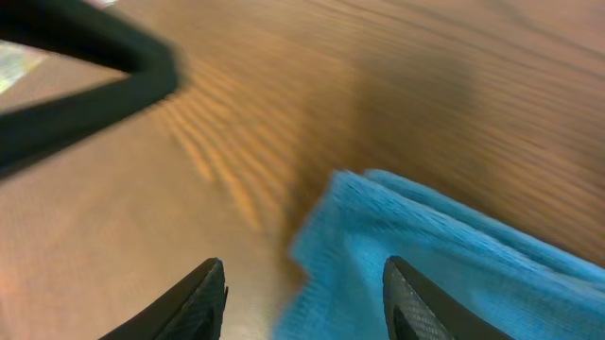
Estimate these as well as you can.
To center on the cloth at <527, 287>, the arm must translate right.
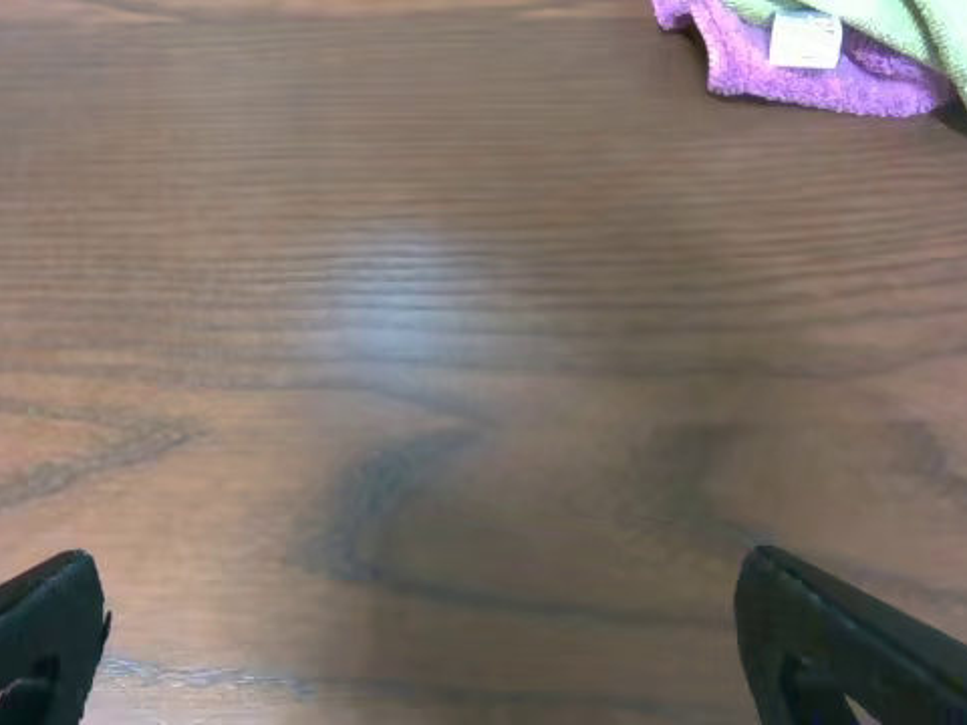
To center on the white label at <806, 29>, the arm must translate right.
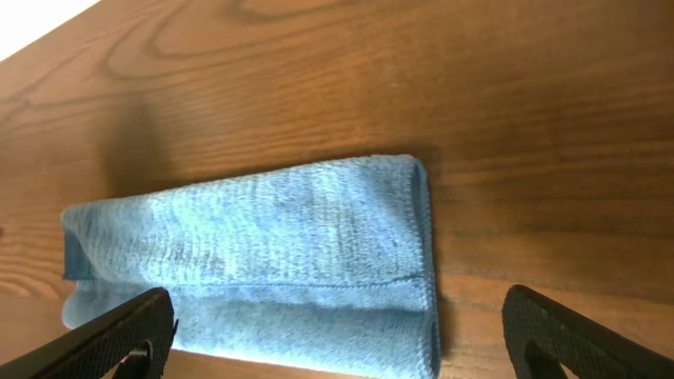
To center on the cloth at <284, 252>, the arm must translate left.
